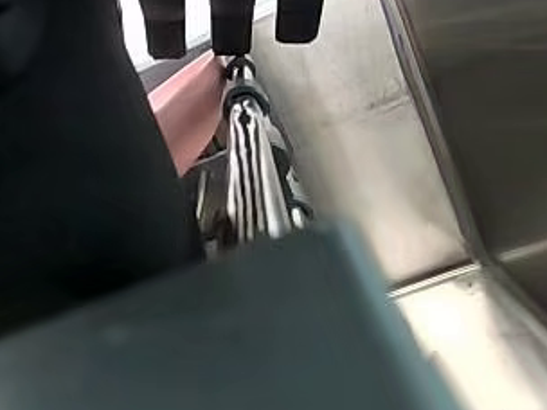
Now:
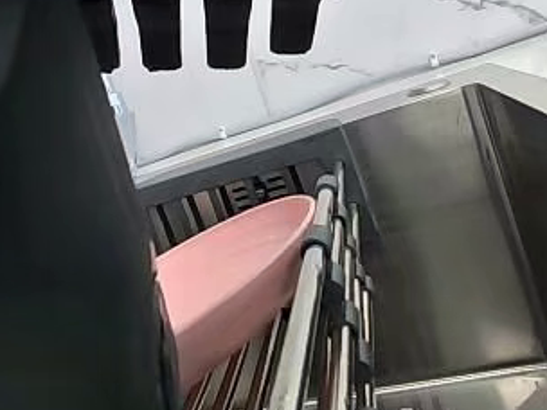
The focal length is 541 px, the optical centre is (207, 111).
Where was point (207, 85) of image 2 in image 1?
hidden
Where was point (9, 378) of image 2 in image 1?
on the gripper
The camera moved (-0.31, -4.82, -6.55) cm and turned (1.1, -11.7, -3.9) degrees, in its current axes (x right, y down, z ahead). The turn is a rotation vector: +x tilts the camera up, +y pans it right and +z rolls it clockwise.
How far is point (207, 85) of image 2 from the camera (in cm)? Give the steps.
In image 1: hidden, so can't triangulate
Depth by eye ~ 54.8 cm
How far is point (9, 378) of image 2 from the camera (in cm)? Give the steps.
In image 1: it moves with the camera, so can't triangulate
Depth by eye ~ 6.1 cm
